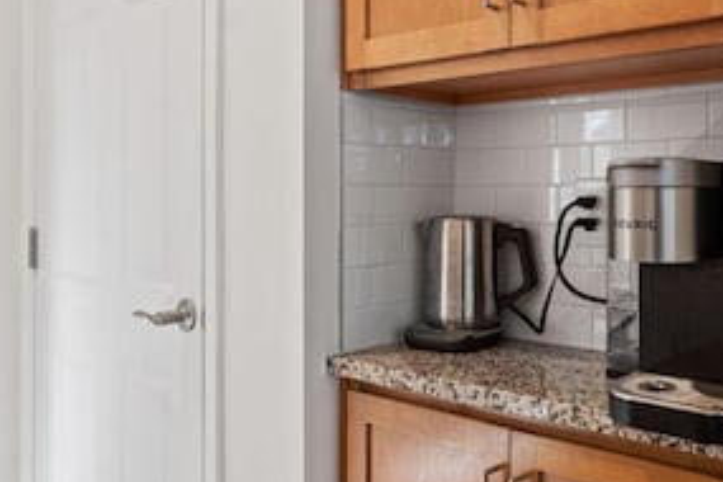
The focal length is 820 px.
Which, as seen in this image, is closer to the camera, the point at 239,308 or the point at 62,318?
the point at 239,308

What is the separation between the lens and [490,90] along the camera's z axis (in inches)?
63.5

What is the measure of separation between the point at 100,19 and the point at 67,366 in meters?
0.90

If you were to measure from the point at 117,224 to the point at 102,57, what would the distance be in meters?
0.42

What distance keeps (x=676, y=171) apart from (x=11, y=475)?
214 centimetres

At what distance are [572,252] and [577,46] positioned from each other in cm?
49

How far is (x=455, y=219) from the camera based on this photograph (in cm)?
159

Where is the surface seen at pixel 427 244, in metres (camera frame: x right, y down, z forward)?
(0.14, 0.01, 1.66)

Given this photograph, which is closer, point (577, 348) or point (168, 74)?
point (577, 348)

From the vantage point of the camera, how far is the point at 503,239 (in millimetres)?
1637

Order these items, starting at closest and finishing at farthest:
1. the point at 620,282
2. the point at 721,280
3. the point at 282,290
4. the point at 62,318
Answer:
the point at 721,280 < the point at 620,282 < the point at 282,290 < the point at 62,318

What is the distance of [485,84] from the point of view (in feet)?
5.11

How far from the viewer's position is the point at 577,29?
1.17 metres

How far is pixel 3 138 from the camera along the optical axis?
245 cm

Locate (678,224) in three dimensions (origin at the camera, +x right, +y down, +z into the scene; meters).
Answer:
(0.43, -0.02, 1.07)

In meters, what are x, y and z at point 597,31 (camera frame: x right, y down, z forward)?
(0.34, -0.30, 1.14)

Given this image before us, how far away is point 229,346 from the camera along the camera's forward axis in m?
1.71

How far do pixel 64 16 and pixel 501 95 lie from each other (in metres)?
1.28

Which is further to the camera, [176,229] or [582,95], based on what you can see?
[176,229]

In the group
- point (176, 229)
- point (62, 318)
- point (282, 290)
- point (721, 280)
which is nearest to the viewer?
point (721, 280)

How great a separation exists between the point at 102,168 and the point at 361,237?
2.77ft

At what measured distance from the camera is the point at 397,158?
5.50ft

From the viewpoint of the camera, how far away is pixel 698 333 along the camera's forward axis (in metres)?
1.12
